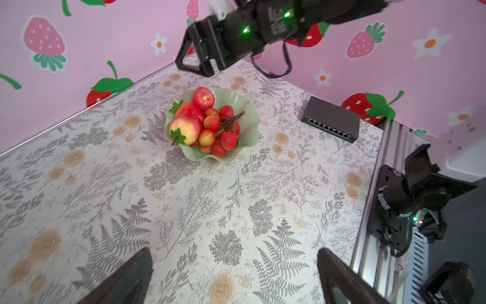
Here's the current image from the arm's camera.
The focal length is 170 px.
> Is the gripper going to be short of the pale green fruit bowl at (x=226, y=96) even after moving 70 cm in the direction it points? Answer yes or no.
no
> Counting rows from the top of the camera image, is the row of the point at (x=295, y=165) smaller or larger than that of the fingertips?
smaller
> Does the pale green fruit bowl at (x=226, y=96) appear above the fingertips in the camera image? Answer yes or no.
yes
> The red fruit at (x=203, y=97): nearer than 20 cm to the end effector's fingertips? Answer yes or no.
no
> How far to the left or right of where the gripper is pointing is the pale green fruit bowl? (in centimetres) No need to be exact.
2 cm to the left
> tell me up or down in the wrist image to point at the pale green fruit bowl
up
